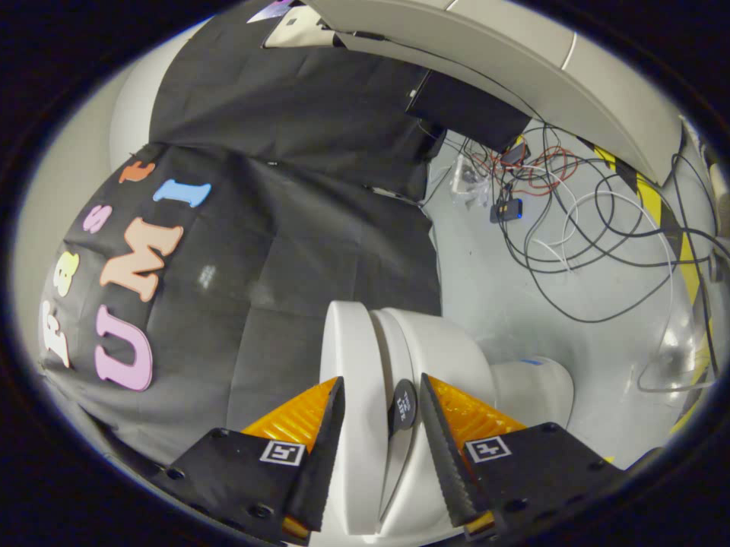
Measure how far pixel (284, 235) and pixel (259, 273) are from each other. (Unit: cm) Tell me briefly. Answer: The actual distance between pixel (284, 235) and pixel (259, 273) is close to 19.9 cm.
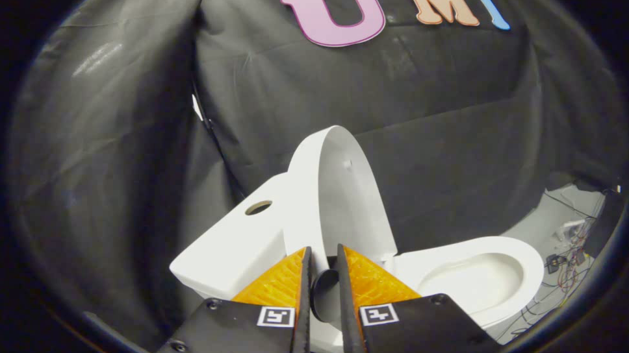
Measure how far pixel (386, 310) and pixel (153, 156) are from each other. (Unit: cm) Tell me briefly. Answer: The actual distance between pixel (386, 310) and pixel (153, 156) is close to 45.2 cm.
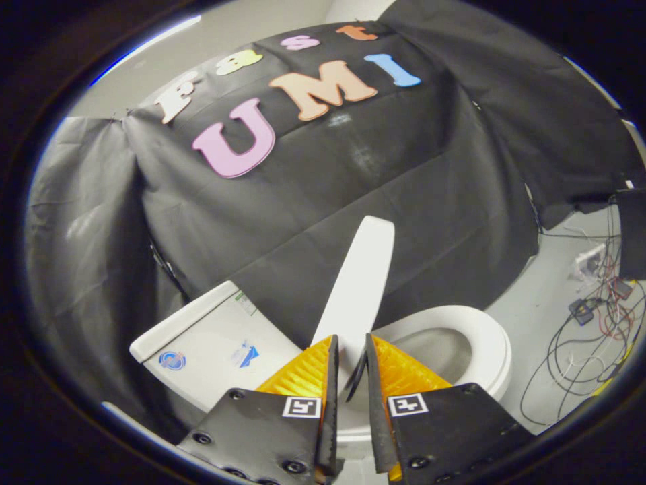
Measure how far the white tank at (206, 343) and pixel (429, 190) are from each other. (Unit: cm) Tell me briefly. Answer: The actual distance between the white tank at (206, 343) and pixel (429, 190) is close to 80.3 cm.
